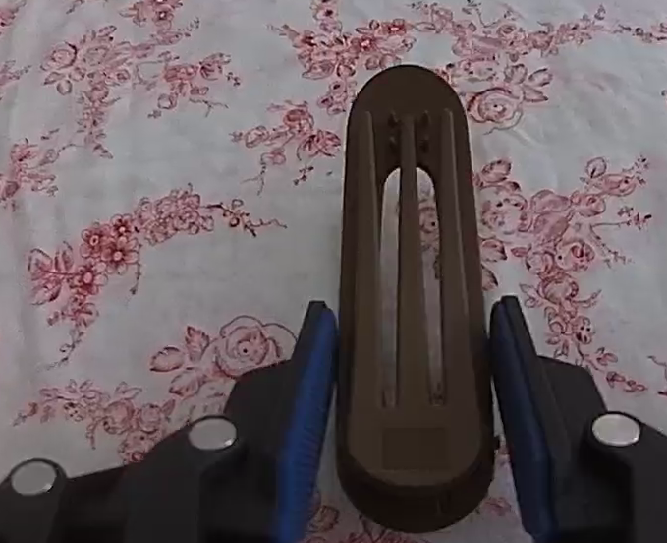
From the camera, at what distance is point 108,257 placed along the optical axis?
0.163 meters

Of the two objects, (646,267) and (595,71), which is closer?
(646,267)

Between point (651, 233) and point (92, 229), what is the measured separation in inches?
6.12

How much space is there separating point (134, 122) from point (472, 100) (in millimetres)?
110

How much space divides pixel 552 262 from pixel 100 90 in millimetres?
165

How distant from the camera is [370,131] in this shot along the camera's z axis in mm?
142

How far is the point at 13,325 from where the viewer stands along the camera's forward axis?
0.156 m

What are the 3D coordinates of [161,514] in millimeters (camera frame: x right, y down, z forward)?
(-21, 29, 67)

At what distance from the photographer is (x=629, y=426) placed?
0.074 m

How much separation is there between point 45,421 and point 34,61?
0.157 meters

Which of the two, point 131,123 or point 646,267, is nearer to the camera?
point 646,267

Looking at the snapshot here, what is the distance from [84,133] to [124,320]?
0.254ft

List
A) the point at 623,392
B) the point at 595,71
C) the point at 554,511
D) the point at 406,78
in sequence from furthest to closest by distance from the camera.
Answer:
1. the point at 595,71
2. the point at 406,78
3. the point at 623,392
4. the point at 554,511

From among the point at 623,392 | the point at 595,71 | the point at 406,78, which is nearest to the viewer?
the point at 623,392

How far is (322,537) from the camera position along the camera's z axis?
0.118 m

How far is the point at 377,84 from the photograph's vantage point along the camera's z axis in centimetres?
14.7

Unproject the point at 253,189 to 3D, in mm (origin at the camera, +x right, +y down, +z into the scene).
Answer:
(-22, -22, 167)

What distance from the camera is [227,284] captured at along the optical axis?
15.3cm

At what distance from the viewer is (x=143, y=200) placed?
172mm

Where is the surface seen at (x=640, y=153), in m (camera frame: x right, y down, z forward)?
(0.087, -0.032, 0.153)

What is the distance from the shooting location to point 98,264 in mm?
162

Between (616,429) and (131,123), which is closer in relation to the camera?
(616,429)

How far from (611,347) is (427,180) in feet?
0.204
